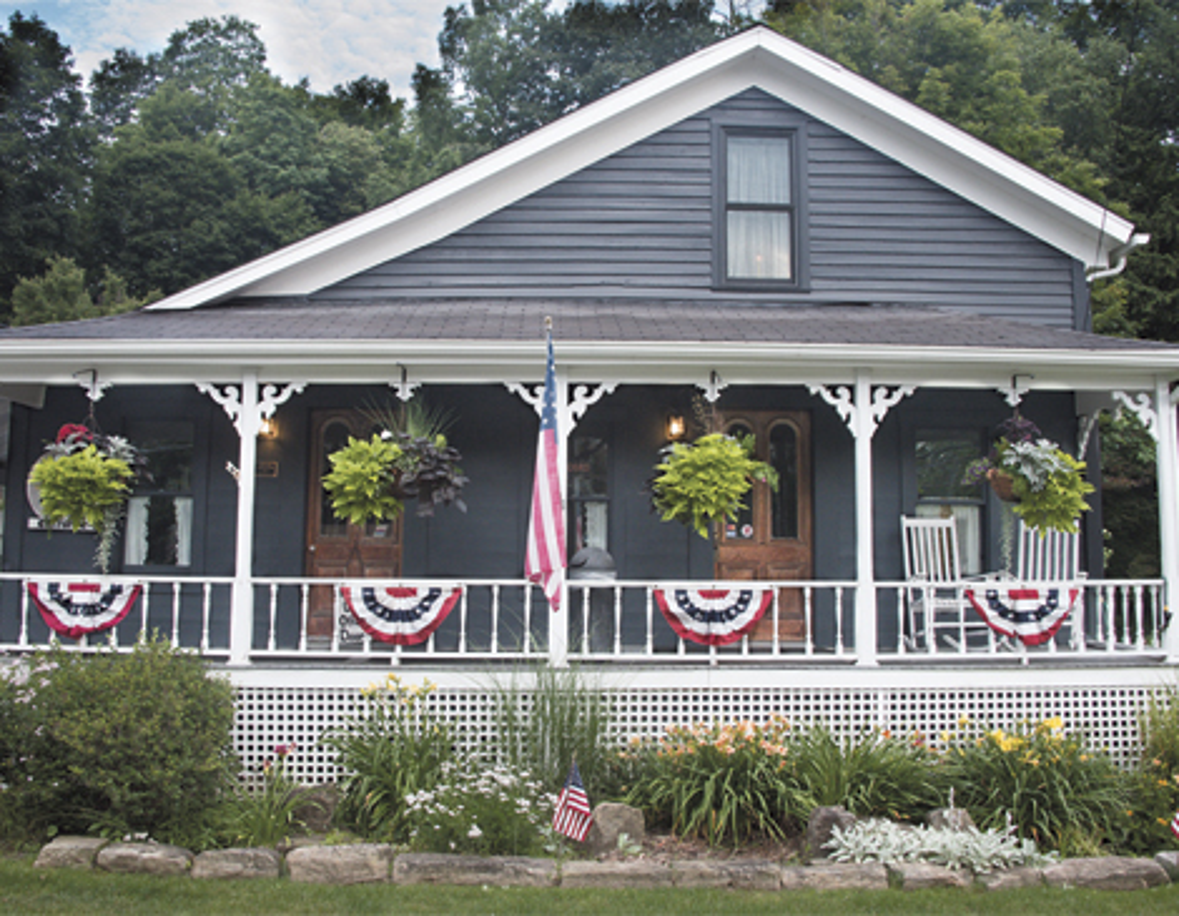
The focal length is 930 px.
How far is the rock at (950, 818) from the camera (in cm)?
612.5
